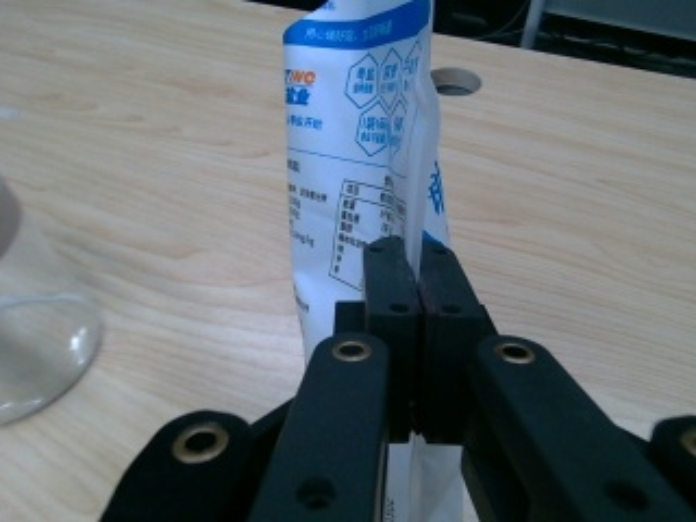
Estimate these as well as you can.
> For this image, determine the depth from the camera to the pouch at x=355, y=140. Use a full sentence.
The pouch at x=355, y=140 appears at a camera distance of 0.129 m.
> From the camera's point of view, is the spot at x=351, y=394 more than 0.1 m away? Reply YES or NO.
NO
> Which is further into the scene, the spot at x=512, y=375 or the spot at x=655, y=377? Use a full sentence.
When the spot at x=512, y=375 and the spot at x=655, y=377 are compared by camera distance, the farther is the spot at x=655, y=377.
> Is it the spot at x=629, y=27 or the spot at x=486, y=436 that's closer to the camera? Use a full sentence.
Depth-wise, of the spot at x=629, y=27 and the spot at x=486, y=436, the nearer is the spot at x=486, y=436.
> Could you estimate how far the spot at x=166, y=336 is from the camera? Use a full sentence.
In camera coordinates, the spot at x=166, y=336 has a depth of 0.240 m.
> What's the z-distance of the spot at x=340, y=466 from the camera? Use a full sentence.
From the lens, the spot at x=340, y=466 is about 0.052 m away.
